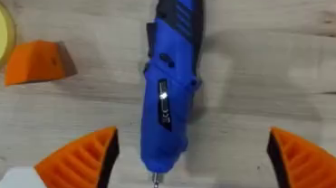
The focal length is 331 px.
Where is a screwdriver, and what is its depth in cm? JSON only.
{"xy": [169, 66], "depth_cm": 31.9}
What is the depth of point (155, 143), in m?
0.328
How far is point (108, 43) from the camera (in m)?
0.355
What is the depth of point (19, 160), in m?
0.377
